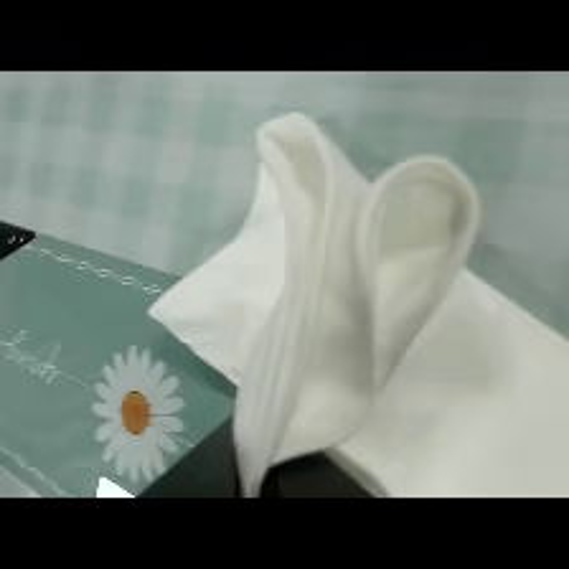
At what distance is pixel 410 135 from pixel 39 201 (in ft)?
1.449

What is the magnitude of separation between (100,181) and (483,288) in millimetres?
408

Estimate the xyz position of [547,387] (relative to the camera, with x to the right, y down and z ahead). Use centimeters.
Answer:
(16.9, 4.0, 32.9)

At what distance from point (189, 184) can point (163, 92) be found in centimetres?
10.2

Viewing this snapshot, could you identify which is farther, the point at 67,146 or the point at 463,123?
the point at 67,146

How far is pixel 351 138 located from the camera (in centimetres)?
42.7

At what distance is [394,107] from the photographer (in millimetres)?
409

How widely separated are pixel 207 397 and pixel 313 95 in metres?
0.256

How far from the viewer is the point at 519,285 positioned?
1.145ft

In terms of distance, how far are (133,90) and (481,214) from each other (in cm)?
37.6

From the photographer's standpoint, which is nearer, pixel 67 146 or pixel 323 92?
pixel 323 92

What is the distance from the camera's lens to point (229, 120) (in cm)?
50.2

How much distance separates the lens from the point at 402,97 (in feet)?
1.331

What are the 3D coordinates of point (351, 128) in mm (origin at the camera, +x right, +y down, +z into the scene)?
(77, -138, 428)

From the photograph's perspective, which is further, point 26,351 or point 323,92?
point 26,351

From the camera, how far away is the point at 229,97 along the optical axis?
0.504 meters

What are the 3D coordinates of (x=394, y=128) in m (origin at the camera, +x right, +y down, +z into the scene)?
(0.103, -0.131, 0.407)

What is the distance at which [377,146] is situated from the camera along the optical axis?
16.29 inches

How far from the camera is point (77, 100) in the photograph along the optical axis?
2.092ft

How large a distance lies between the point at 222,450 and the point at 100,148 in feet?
1.697

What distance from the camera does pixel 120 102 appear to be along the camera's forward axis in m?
0.592
